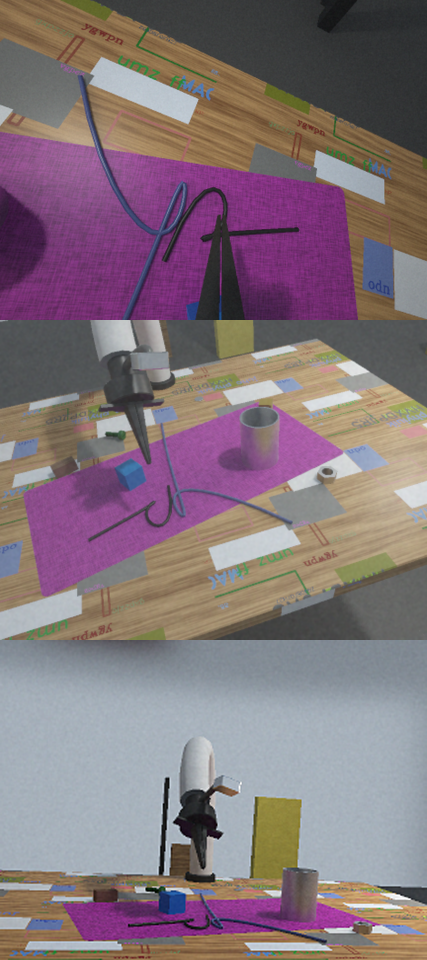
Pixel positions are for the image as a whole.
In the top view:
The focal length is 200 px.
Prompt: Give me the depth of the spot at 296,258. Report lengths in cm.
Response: 25.9

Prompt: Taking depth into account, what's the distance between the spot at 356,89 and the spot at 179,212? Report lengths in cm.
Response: 169.9

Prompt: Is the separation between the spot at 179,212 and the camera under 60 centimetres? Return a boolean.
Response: true

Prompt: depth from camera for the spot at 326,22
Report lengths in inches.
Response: 58.2

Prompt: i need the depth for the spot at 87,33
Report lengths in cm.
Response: 28.9

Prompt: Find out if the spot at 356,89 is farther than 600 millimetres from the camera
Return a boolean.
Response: true

